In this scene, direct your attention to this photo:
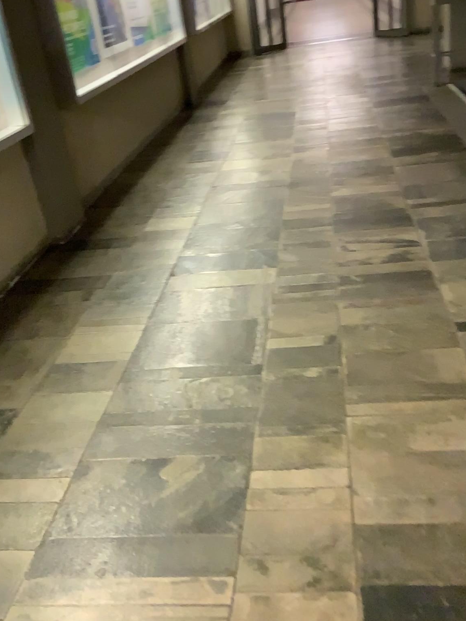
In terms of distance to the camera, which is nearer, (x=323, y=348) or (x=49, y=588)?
(x=49, y=588)

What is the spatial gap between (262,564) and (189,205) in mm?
3074

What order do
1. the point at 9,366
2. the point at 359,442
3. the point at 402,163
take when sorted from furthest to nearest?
the point at 402,163 > the point at 9,366 > the point at 359,442

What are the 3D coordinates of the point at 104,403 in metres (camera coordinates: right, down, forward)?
(-0.49, 0.35, 2.46)

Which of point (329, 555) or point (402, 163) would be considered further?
point (402, 163)

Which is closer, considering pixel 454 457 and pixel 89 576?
pixel 89 576

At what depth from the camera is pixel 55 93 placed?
13.1 ft

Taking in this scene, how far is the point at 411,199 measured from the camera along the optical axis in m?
3.94

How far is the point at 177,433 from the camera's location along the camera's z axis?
7.32ft

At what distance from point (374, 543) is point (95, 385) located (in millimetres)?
1304

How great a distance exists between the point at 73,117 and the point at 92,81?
346 millimetres

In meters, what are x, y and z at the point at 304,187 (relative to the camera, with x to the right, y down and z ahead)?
(0.50, -0.85, 4.41)

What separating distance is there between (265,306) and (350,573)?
1.50 meters

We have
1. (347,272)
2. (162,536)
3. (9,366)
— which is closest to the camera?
(162,536)

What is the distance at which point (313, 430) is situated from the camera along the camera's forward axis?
2145mm

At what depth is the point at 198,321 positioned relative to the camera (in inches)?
115

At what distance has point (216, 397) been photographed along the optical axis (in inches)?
94.1

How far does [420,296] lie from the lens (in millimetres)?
2832

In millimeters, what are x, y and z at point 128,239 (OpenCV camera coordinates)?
(-650, -445, 4005)

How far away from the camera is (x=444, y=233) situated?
11.2 feet

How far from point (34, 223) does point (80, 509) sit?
2.30 metres

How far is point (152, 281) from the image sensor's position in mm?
3384

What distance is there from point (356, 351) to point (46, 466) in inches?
47.7
